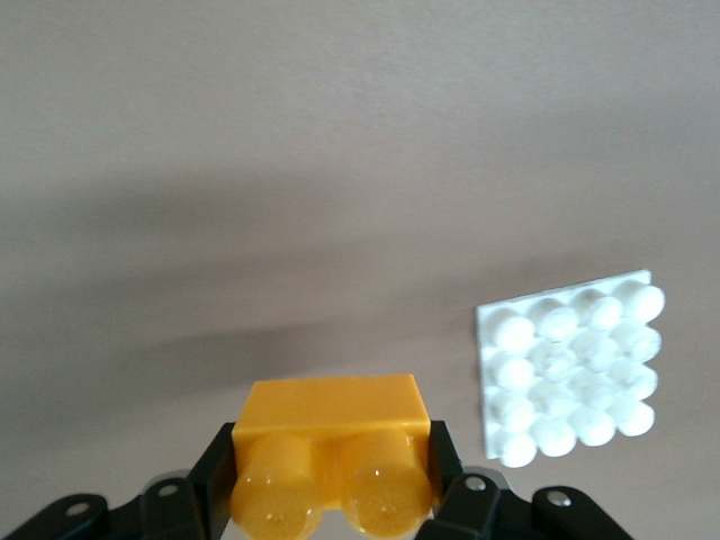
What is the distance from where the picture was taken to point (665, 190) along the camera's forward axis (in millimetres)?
291

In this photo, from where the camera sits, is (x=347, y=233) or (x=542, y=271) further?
(x=542, y=271)

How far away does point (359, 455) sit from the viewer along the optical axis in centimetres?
13.0

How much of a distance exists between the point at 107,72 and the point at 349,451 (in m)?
0.214

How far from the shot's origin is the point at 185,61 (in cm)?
21.9

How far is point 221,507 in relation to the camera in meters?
0.130

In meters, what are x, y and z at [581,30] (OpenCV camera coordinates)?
(0.125, -0.140, 0.248)

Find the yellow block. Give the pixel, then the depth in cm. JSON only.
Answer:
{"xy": [332, 432], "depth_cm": 13.6}

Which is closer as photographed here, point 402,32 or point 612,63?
point 402,32

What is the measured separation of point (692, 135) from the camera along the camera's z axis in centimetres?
28.1

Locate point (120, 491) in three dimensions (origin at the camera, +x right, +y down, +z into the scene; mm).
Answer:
(-162, 144, 288)

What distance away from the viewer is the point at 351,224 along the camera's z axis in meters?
0.260

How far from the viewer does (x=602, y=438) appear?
1.052 ft

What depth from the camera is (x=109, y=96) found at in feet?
0.717

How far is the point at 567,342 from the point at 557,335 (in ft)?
0.075

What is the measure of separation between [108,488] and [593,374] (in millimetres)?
340

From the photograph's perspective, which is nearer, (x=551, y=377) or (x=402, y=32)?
(x=402, y=32)

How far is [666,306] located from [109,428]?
396 millimetres
